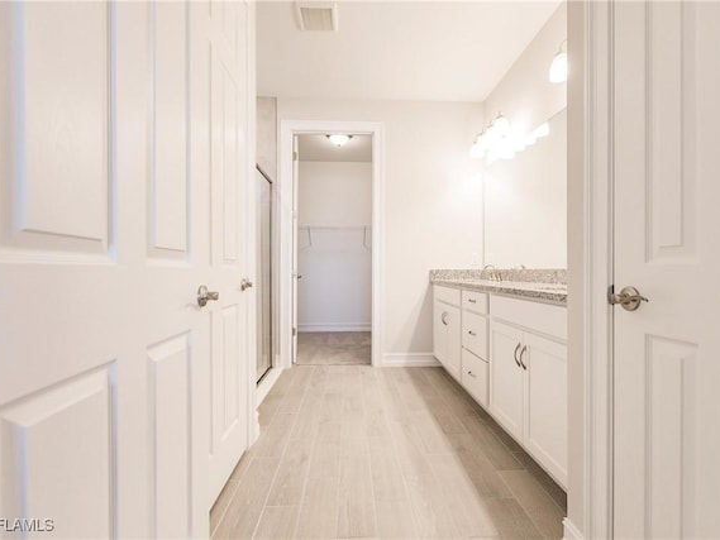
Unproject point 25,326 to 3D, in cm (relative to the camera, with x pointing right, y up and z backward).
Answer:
(-44, -8, -50)

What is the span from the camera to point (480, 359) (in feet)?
7.13

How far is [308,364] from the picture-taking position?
11.6ft

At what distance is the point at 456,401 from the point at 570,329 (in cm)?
154

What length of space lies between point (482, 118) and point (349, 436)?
9.95ft

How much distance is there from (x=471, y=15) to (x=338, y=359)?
3029 millimetres

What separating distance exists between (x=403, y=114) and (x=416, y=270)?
4.83ft

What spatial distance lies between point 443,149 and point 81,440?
3440 millimetres

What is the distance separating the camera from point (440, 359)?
3.09 metres

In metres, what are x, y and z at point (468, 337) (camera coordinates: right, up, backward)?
(0.72, -0.44, -2.40)

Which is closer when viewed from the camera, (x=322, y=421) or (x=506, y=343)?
(x=506, y=343)

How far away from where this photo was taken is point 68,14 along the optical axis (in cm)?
58

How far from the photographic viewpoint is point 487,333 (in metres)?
2.06

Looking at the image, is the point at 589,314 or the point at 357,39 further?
the point at 357,39

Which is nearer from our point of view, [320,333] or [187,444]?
[187,444]

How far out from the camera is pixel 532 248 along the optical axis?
2589 mm

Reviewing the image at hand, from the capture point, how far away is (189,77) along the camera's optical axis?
3.42 feet

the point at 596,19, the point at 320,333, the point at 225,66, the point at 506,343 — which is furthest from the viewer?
the point at 320,333

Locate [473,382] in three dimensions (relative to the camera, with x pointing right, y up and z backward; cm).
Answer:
(72, -71, -228)

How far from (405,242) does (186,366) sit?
267cm

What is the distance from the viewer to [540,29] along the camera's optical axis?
2.42 meters

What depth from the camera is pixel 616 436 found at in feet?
3.13

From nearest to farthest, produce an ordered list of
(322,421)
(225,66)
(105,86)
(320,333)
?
(105,86)
(225,66)
(322,421)
(320,333)
